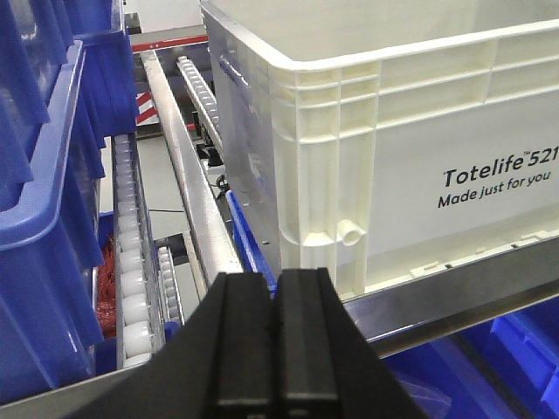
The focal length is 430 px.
How far does pixel (440, 374) lie from the point of view of this shot?
29.2in.

Let me know the depth of pixel (520, 13).
21.5in.

am i right that pixel (501, 348) is further from camera than pixel (176, 156)
True or false?
True.

the depth at pixel (446, 16)?
21.4in.

Which is further off, pixel (286, 60) or pixel (392, 251)?
Pixel (392, 251).

Taking depth into account, what's the distance between pixel (176, 156) and pixel (286, 60)?
13.7in.

